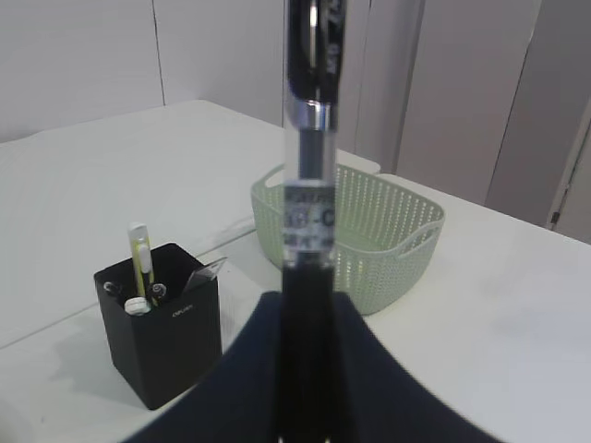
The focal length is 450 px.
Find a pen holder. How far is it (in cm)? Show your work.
Position in the image: (164, 348)
Edge pixels: (107, 338), (218, 313)
Span in the image = sqrt((218 - 107)^2 + (338 - 313)^2) = 114 px
Physical span ≈ 9.7 cm
Distance from the camera = focal length * physical span / span in the image = 450 * 9.7 / 114 = 38.3 cm
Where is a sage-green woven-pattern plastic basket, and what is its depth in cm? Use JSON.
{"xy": [389, 226], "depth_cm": 56.9}
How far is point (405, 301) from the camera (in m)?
0.503
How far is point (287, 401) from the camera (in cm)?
10.0
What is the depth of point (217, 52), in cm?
114.7
